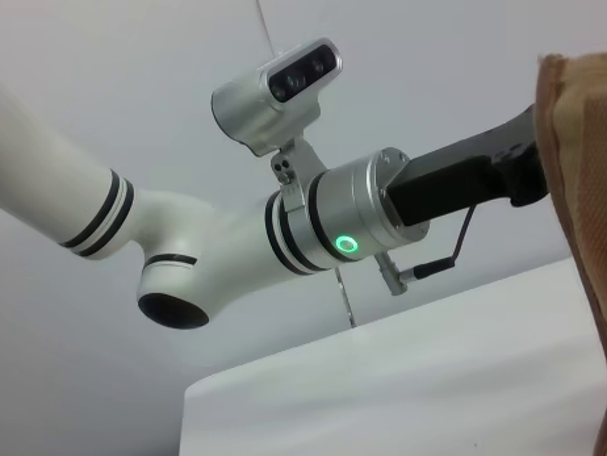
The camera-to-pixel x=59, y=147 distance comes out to 50 centimetres.
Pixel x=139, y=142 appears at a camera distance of 81 centimetres.
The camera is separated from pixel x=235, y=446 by 62 centimetres.
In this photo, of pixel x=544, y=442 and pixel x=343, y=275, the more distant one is pixel x=343, y=275.
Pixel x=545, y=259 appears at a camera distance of 88 centimetres.
